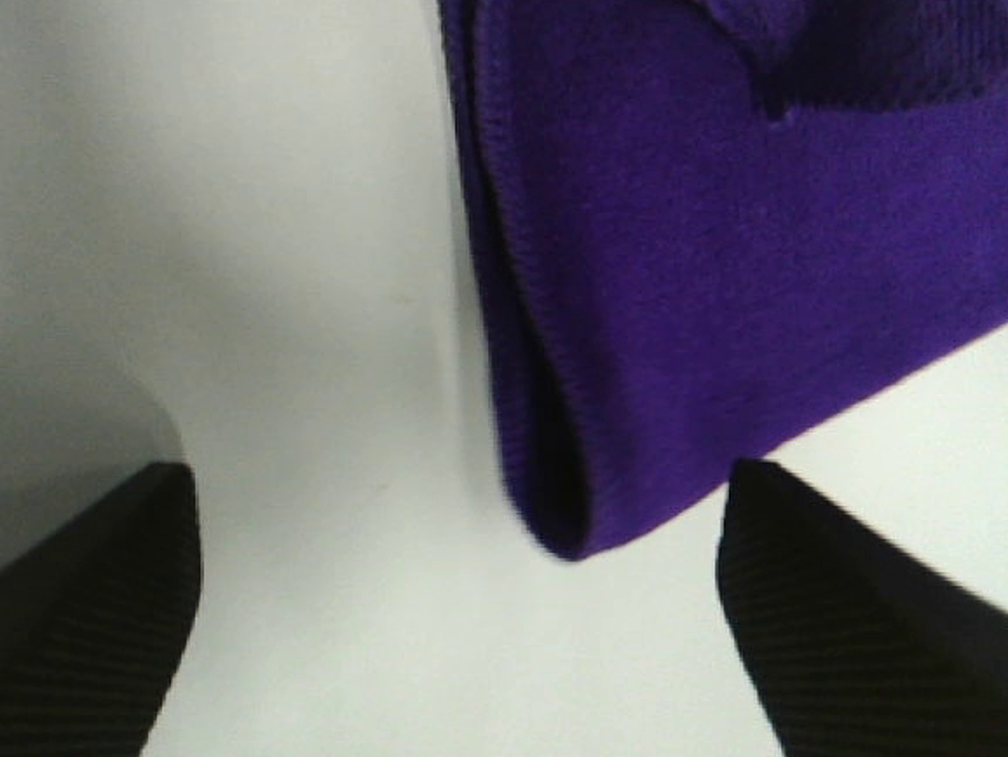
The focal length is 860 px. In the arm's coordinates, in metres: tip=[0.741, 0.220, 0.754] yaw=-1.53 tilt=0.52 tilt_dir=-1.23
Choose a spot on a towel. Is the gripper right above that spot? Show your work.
Towel: pixel (736, 133)
Going straight down, the gripper lands at: (373, 456)
Gap right in the picture ≈ 0.077 m
Gap up in the picture ≈ 0.053 m
Picture right, in the arm's axes = (cos(yaw), sin(yaw)) = (cos(-1.53), sin(-1.53)) = (0.041, -0.999)
Picture up, in the arm's axes = (-sin(yaw), cos(yaw)) = (0.999, 0.041)
Move = gap right * picture right + gap up * picture up = 0.077 * (0.041, -0.999) + 0.053 * (0.999, 0.041) = (0.056, -0.075) m
Goal = tip + move = (0.741, 0.220) + (0.056, -0.075) = (0.797, 0.145) m
Distance to move = sqrt(0.056^2 + (-0.075)^2) = 0.094 m
Lined up (within 0.02 m)? 0.094 >= 0.02, so no
